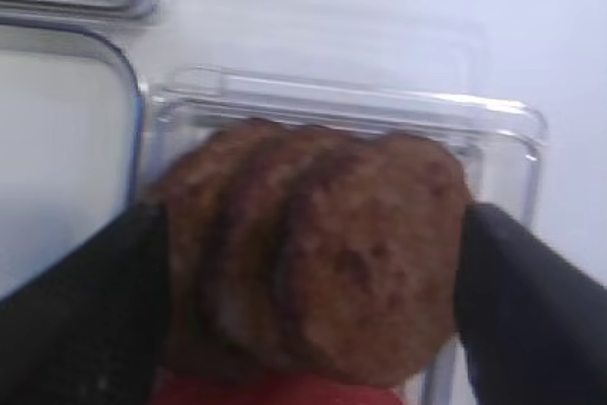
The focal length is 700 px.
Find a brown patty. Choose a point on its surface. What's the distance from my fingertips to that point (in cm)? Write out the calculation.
Where the fingertips would meet: at (314, 254), depth ≈ 12.2 cm
Brown patty: at (368, 254), depth ≈ 23.1 cm
Forward = object depth − fingertip depth = 23.1 − 12.2 = 10.9 cm
Right of the fingertips ≈ 1.7 cm
Down from the fingertips ≈ 2.3 cm
Distance = √(forward² + right² + down²) = √(10.9² + 1.7² + 2.3²) = 11.3 cm
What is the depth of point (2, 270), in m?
0.279
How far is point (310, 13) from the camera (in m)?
0.282
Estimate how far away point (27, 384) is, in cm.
6.7
